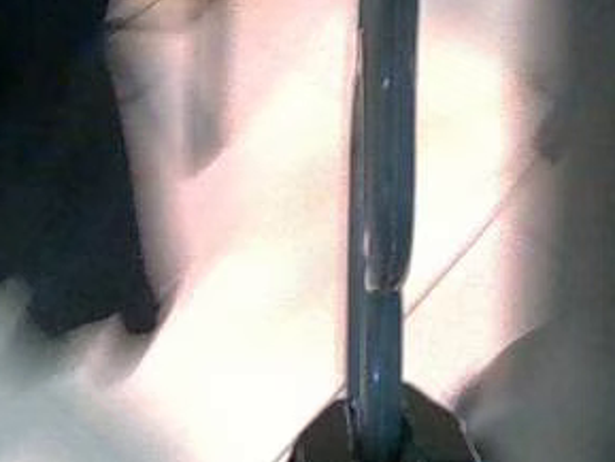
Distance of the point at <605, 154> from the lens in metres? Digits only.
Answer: 0.071
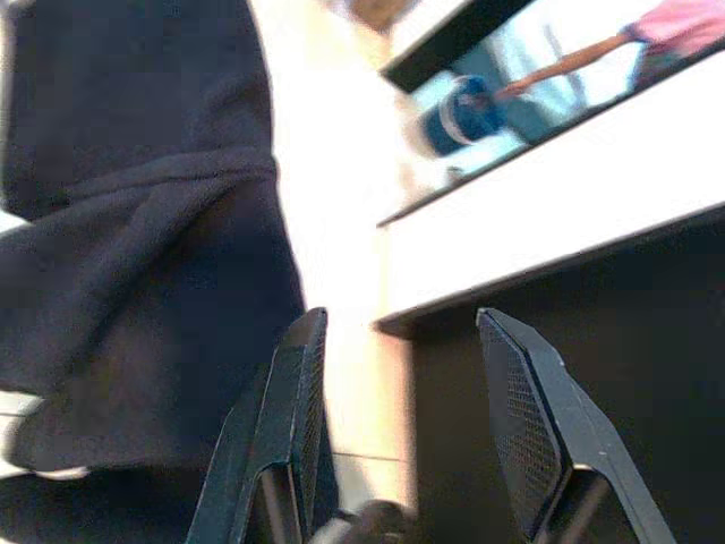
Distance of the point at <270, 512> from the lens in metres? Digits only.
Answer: 0.065
